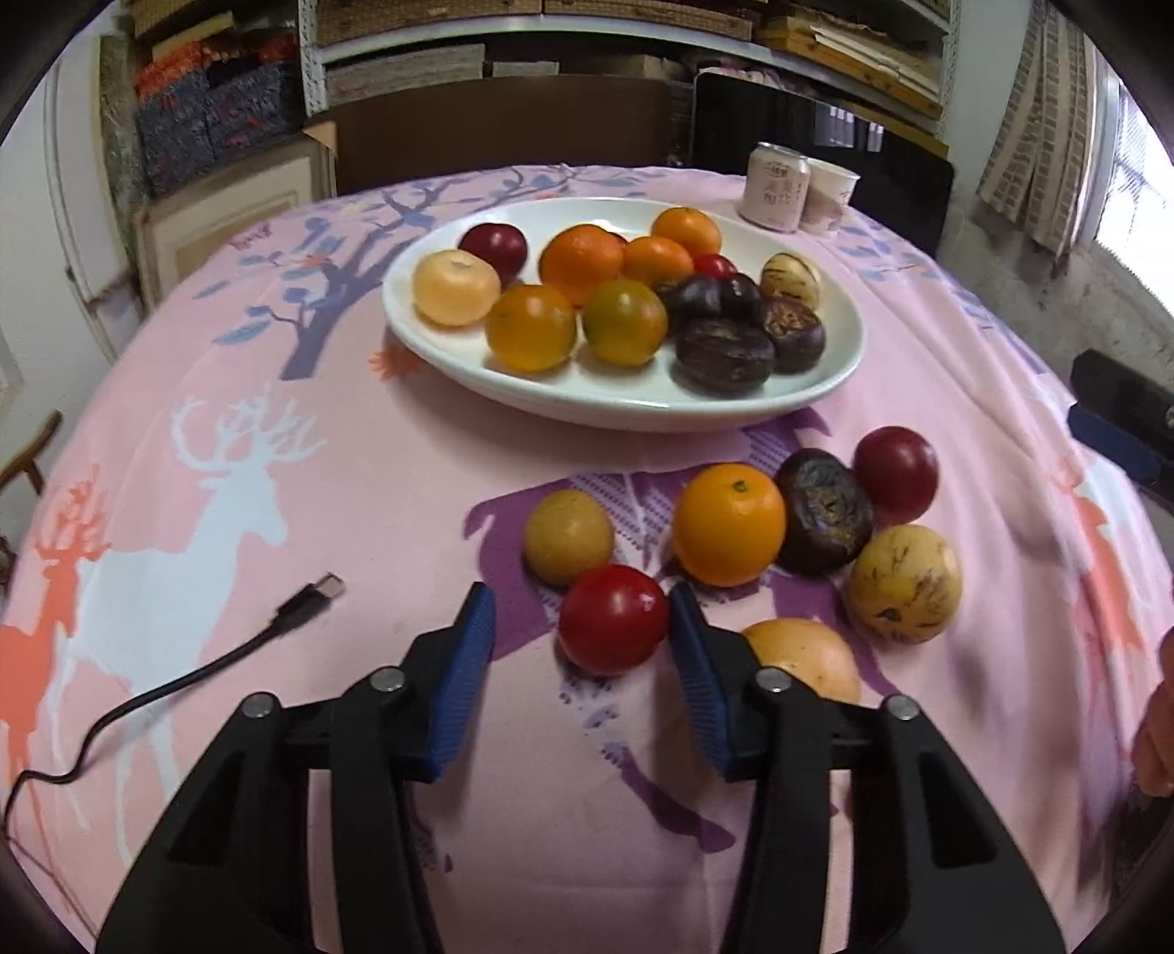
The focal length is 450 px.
Horizontally speaking, does the dark passion fruit near (826, 511) need to move left or right to be in the middle of the image? Left.
Is the measured width of the red tomato near (613, 618) below 4 cm? Yes.
In the wrist camera's frame, what's the left/right, up/down and forward/back translation from the dark passion fruit near (826, 511) to the white fruit plate near (624, 408)? No need to be exact. 7 cm left, 3 cm up, 0 cm back.
In this photo, with respect to the yellow fruit near (567, 536), does the dark passion fruit near (826, 511) appear left or right? Right.
which way does the dark passion fruit near (826, 511) need to move to get to the red tomato near (613, 618)? left or right? Left.
If someone slid the red tomato near (613, 618) over to the white fruit plate near (624, 408), would it travel up or down in the frame? Up.
